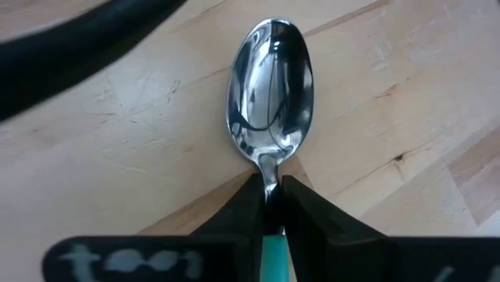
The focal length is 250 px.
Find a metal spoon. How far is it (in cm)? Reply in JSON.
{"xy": [269, 91], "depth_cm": 9.7}
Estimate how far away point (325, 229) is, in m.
0.063
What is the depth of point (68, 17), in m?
0.086
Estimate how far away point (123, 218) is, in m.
0.085
